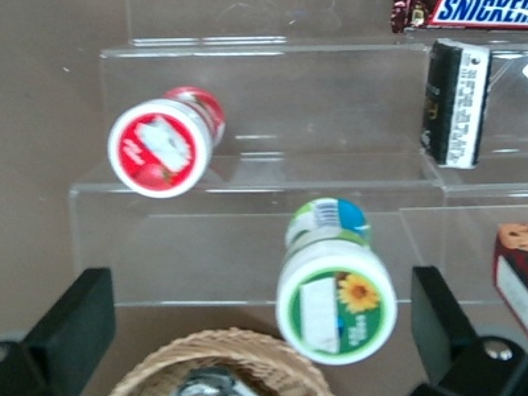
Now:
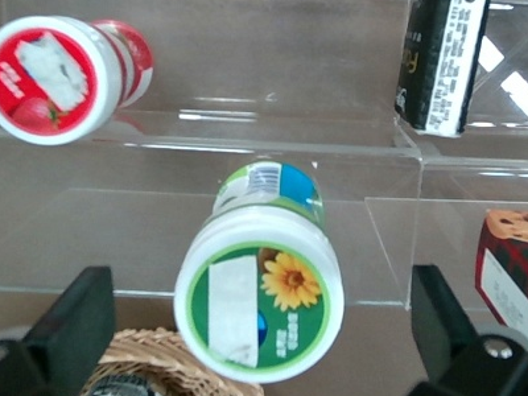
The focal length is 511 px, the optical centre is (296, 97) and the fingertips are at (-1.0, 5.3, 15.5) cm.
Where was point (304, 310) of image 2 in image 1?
[368, 313]
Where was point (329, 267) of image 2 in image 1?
[383, 282]
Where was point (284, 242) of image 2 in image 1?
[351, 266]
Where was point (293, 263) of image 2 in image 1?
[358, 281]
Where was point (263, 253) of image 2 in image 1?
[337, 275]
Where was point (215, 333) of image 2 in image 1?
[308, 331]
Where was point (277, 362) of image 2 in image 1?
[352, 349]
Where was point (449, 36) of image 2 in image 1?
[461, 91]
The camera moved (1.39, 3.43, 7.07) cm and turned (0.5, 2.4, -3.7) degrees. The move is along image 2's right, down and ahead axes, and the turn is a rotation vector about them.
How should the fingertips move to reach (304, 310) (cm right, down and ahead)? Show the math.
Same point in image 1: (368, 313)
Lens distortion: small
Without the rotation = (368, 313) rotated by (-0.5, -2.4, 3.7) degrees = (332, 321)
Shift in x = 332 - 304 = 28 px
Pixels from centre = 332 - 296 = 36 px
Depth = (focal length * move right - pixels from centre * move ahead) / shift = (511 * 1.39 - 36 * 7.07) / 28 = (710.29 - 254.52) / 28 = 455.77 / 28 = 16.3 cm
Right of the camera = (x - centre x) * depth / focal length = (304 - 296) * 16.3 / 511 = 0.3 cm
Down from the camera = (y - centre y) * depth / focal length = (310 - 97) * 16.3 / 511 = 6.8 cm
Offset = (right, down, depth) - fingertips = (0.3, 6.8, 16.3) - (-1.0, 5.3, 15.5) = (1.3, 1.5, 0.8) cm
Between the fingers? maybe
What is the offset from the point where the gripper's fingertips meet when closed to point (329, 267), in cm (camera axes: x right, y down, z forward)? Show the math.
Same point in image 1: (383, 282)
Lens distortion: small
Without the rotation = (383, 282) rotated by (-0.5, -2.4, 3.7) degrees = (349, 291)
Shift in y = 291 - 267 = 24 px
Pixels from centre = 291 - 97 = 194 px
Depth = (focal length * move down - pixels from centre * move ahead) / shift = (511 * 3.43 - 194 * 7.07) / 24 = (1752.73 - 1371.58) / 24 = 381.15 / 24 = 15.9 cm
Right of the camera = (x - centre x) * depth / focal length = (329 - 296) * 15.9 / 511 = 1.0 cm
Down from the camera = (y - centre y) * depth / focal length = (267 - 97) * 15.9 / 511 = 5.3 cm
Offset = (right, down, depth) - fingertips = (1.0, 5.3, 15.9) - (-1.0, 5.3, 15.5) = (2.0, 0.0, 0.4) cm
Between the fingers? yes
